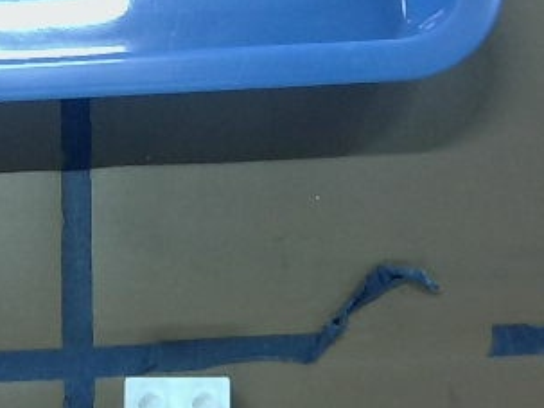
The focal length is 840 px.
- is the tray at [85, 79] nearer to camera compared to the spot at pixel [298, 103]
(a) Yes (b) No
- (a) Yes
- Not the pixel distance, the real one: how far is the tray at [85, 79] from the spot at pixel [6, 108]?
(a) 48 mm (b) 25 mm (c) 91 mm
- (a) 48 mm
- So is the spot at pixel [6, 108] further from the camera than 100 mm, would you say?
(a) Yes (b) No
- (a) Yes
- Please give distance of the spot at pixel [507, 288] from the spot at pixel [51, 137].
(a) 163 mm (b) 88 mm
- (a) 163 mm
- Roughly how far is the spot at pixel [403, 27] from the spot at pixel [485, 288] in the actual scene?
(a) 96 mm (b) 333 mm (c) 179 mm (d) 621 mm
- (a) 96 mm
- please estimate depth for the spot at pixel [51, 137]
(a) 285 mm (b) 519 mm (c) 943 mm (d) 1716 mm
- (a) 285 mm
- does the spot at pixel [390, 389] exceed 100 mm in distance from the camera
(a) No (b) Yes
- (b) Yes
